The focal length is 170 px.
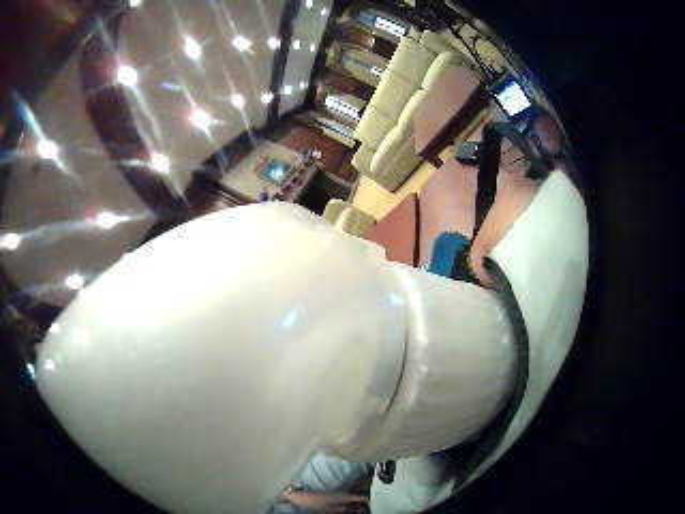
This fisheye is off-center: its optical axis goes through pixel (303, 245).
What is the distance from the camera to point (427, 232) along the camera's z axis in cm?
42.6

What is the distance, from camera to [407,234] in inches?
20.13

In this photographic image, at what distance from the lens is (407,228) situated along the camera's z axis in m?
0.522

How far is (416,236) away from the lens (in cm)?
46.7

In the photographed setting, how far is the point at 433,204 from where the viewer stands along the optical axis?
426 mm
